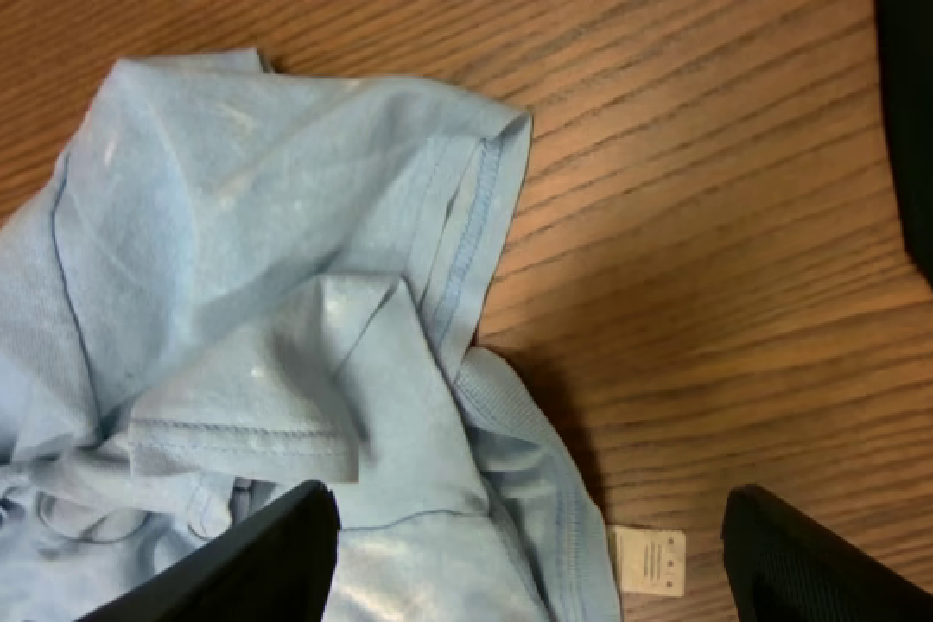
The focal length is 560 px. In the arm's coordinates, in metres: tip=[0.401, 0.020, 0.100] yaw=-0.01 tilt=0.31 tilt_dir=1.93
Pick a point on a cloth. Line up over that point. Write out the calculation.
Cloth: pixel (235, 273)
Spot straight below the gripper: (564, 363)
Offset right in the picture: about -0.104 m
Offset up in the picture: about 0.033 m
Picture right, in the arm's axes = (cos(yaw), sin(yaw)) = (cos(-0.01), sin(-0.01)) = (1.000, -0.010)
Picture up, in the arm's axes = (-sin(yaw), cos(yaw)) = (0.010, 1.000)
Move = offset right * picture right + offset up * picture up = -0.104 * (1.000, -0.010) + 0.033 * (0.010, 1.000) = (-0.104, 0.034) m
Goal = tip + move = (0.401, 0.020) + (-0.104, 0.034) = (0.297, 0.054) m
Distance to move = sqrt((-0.104)^2 + 0.034^2) = 0.109 m
Lined up before the move (within 0.02 m)? 0.109 >= 0.02, so no
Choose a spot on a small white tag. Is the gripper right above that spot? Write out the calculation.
Small white tag: pixel (647, 550)
Spot straight below the gripper: (564, 363)
Offset right in the picture: about 0.032 m
Offset up in the picture: about -0.070 m
Picture right, in the arm's axes = (cos(yaw), sin(yaw)) = (cos(-0.01), sin(-0.01)) = (1.000, -0.010)
Picture up, in the arm's axes = (-sin(yaw), cos(yaw)) = (0.010, 1.000)
Move = offset right * picture right + offset up * picture up = 0.032 * (1.000, -0.010) + (-0.070) * (0.010, 1.000) = (0.031, -0.070) m
Goal = tip + move = (0.401, 0.020) + (0.031, -0.070) = (0.432, -0.050) m
Distance to move = sqrt(0.031^2 + (-0.070)^2) = 0.077 m
Lined up (within 0.02 m)? 0.077 >= 0.02, so no
